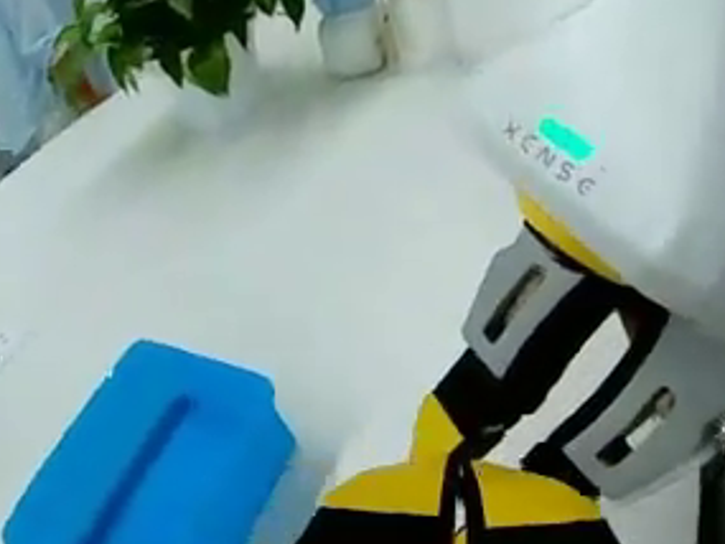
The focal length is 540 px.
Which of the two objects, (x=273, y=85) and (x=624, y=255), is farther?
(x=273, y=85)

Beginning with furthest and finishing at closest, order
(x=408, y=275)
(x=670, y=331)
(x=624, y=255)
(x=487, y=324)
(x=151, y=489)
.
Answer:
(x=408, y=275)
(x=151, y=489)
(x=487, y=324)
(x=670, y=331)
(x=624, y=255)

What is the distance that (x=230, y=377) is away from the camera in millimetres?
290

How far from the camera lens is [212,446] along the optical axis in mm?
315

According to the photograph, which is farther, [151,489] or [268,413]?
[151,489]

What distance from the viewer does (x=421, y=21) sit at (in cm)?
64.6

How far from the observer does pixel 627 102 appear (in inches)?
2.45

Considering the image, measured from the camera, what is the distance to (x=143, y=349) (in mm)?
327

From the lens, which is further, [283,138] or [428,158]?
[283,138]

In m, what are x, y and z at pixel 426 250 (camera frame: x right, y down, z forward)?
(0.048, -0.016, 0.404)

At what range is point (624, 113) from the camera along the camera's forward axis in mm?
63

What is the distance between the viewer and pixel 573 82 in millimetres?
68

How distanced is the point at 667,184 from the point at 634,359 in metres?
0.078

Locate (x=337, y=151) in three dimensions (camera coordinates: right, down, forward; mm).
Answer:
(-29, -129, 571)

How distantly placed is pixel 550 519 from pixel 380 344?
10.43 inches

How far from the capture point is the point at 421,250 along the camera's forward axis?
40.6 centimetres

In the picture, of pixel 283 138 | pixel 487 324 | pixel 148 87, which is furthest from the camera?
pixel 148 87

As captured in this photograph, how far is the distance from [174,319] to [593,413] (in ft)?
1.202

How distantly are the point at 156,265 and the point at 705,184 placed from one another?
50.3 centimetres

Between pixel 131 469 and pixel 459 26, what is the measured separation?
79.4cm

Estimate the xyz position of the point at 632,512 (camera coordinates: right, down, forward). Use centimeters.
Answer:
(12.0, 11.9, 21.3)

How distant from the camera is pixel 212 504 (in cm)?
23.8

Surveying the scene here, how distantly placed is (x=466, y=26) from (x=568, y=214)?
0.843 metres
